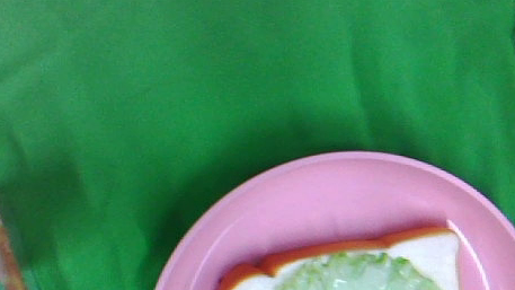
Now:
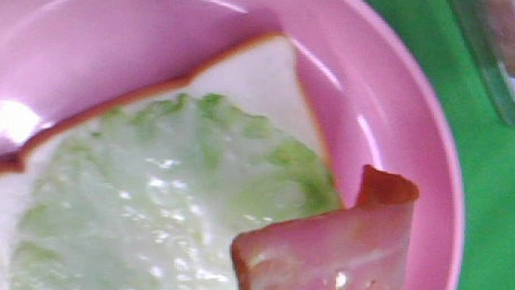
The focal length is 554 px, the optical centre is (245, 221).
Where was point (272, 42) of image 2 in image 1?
[447, 235]
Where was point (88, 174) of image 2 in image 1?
[312, 289]
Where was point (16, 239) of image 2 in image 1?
out of view
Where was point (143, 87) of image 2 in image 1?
[350, 240]
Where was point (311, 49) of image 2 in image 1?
[467, 244]
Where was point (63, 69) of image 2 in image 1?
[307, 218]
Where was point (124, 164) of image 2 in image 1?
[336, 288]
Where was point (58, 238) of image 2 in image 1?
out of view
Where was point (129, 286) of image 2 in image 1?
out of view
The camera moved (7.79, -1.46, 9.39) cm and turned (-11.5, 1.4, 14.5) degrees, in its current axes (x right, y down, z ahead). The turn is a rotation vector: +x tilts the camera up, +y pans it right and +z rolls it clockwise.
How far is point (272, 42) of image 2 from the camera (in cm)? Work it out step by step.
Match in image 1: (447, 235)
Lens distortion: small
With the camera's turn undone = (447, 235) rotated by (11.5, -1.4, -14.5) degrees = (419, 74)
Shift in x = 419 - 272 = 147 px
Pixels from centre = 419 - 245 = 174 px
Depth = (focal length * move right - pixels from centre * move ahead) / shift = (554 * 7.79 - 174 * 9.39) / 147 = (4315.66 - 1633.86) / 147 = 2681.8 / 147 = 18.2 cm
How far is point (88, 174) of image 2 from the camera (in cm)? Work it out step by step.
Match in image 1: (312, 289)
Lens distortion: small
With the camera's turn undone = (312, 289) rotated by (11.5, -1.4, -14.5) degrees = (299, 161)
Shift in x = 299 - 88 = 211 px
Pixels from centre = 299 - 245 = 54 px
Depth = (focal length * move right - pixels from centre * move ahead) / shift = (554 * 7.79 - 54 * 9.39) / 211 = (4315.66 - 507.06) / 211 = 3808.6 / 211 = 18.1 cm
